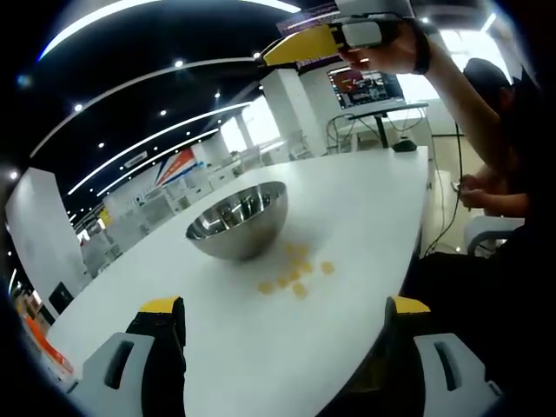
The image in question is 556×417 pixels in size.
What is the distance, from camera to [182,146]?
541.4cm

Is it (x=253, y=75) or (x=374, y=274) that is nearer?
(x=374, y=274)

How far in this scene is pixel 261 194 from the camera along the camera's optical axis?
0.381 meters

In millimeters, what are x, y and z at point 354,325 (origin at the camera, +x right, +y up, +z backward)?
(68, -109, -146)

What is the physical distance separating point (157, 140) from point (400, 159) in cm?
640.7

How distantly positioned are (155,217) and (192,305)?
226.3 cm

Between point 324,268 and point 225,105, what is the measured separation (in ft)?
18.892

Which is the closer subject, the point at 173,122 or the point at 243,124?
the point at 173,122

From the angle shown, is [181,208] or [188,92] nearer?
[181,208]

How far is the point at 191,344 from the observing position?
174mm

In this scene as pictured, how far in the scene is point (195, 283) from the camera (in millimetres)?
301

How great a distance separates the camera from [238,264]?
31.5 centimetres

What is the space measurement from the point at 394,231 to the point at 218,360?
0.289m

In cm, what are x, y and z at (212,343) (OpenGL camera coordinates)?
(-8.9, -16.1, -17.2)

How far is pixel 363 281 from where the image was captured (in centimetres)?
19.0

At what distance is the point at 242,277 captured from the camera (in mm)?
278

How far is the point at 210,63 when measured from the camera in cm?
227.0

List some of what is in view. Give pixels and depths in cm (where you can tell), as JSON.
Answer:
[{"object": "stainless steel bowl", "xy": [238, 220]}, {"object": "white table", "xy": [365, 208], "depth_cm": 32.6}, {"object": "QQ candy", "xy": [295, 271], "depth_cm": 25.0}]
